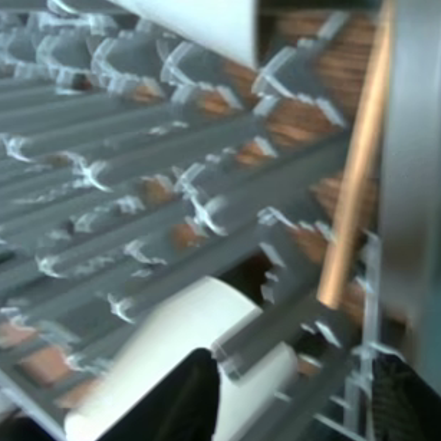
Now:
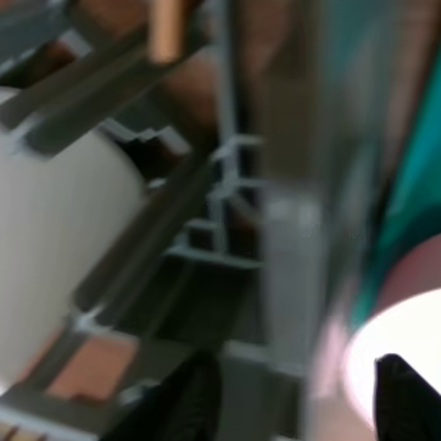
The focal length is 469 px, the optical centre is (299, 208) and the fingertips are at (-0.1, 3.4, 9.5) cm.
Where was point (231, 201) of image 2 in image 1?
[365, 392]
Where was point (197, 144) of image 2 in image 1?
[345, 343]
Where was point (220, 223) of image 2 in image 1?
[353, 405]
